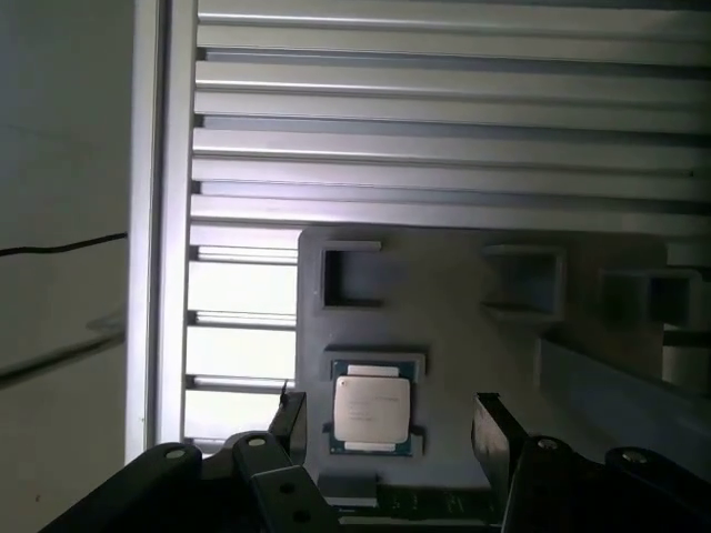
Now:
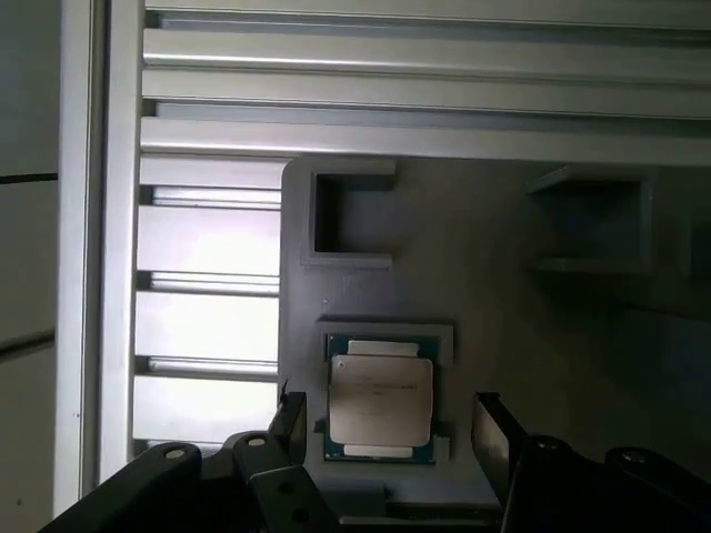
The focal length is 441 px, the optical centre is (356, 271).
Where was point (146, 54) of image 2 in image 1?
[194, 147]
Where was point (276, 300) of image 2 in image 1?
[293, 333]
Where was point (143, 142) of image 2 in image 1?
[192, 213]
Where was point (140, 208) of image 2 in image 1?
[190, 263]
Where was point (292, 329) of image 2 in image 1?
[306, 355]
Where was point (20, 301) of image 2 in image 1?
[34, 307]
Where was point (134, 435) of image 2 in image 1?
[185, 435]
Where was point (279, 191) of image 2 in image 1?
[296, 250]
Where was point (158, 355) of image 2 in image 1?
[202, 374]
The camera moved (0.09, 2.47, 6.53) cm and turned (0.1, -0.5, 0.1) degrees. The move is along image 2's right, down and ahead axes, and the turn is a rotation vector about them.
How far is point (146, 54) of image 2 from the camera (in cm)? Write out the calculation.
In image 1: (194, 147)
Lens distortion: small
With the camera's turn undone = (194, 147) rotated by (-0.1, 0.5, -0.1) degrees = (198, 148)
Disparity in y = 148 - 54 = 94 px
Pixels from centre = 148 - 271 = -123 px
Depth = (focal length * move down - pixels from centre * move ahead) / disparity = (441 * 2.47 - (-123) * 6.53) / 94 = (1089.27 - (-803.19)) / 94 = 1892.46 / 94 = 20.1 cm
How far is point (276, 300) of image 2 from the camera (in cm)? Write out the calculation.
In image 1: (293, 333)
Lens distortion: small
With the camera's turn undone = (293, 333) rotated by (-0.1, 0.5, -0.1) degrees = (297, 334)
Disparity in y = 334 - 300 = 34 px
Pixels from centre = 334 - 271 = 63 px
Depth = (focal length * move down - pixels from centre * move ahead) / disparity = (441 * 2.47 - 63 * 6.53) / 34 = (1089.27 - 411.39) / 34 = 677.88 / 34 = 19.9 cm
